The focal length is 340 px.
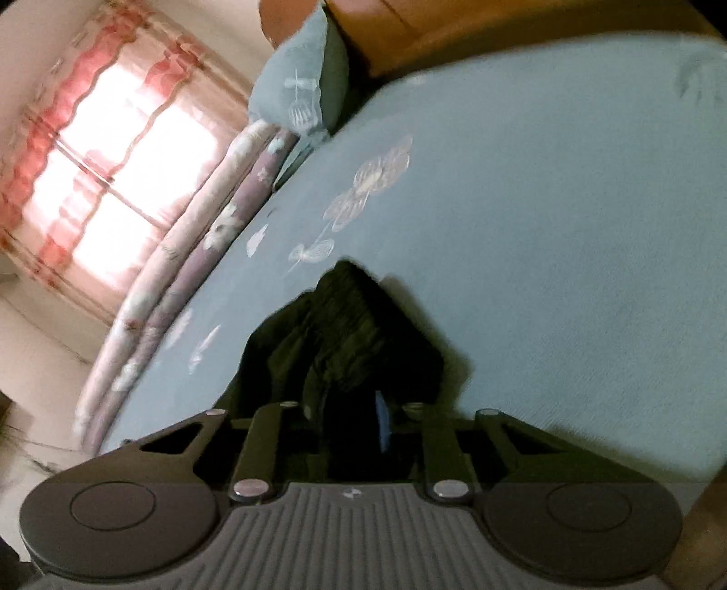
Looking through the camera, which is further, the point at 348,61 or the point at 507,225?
the point at 348,61

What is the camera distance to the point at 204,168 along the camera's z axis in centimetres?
210.9

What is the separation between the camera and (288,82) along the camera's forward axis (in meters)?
0.739

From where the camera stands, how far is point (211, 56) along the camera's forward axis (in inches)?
67.89

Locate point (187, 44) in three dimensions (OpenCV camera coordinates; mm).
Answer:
(-1167, -1900, 1598)

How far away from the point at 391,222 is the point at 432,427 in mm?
244

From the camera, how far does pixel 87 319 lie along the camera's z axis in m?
2.258

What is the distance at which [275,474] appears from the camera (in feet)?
0.198

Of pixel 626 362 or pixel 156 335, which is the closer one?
pixel 626 362

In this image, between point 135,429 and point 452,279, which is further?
point 135,429

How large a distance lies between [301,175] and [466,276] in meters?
0.695

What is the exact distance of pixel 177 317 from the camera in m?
1.037

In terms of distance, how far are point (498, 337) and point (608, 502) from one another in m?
0.116

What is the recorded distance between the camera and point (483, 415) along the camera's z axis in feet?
0.280

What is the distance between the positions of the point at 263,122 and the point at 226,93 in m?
1.494

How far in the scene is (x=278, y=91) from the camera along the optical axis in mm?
783

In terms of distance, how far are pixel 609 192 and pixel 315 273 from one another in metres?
0.290

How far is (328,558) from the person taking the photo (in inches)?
1.58

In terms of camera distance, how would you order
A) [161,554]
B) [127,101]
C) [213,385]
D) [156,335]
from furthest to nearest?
[127,101]
[156,335]
[213,385]
[161,554]

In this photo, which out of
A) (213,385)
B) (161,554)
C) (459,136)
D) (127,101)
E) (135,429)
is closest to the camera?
(161,554)

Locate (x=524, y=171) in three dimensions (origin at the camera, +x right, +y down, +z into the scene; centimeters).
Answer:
(11.9, -9.9, 20.0)

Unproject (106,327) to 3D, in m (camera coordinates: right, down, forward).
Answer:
(-2.120, 0.122, 2.348)

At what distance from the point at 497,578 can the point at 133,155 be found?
2.709 meters
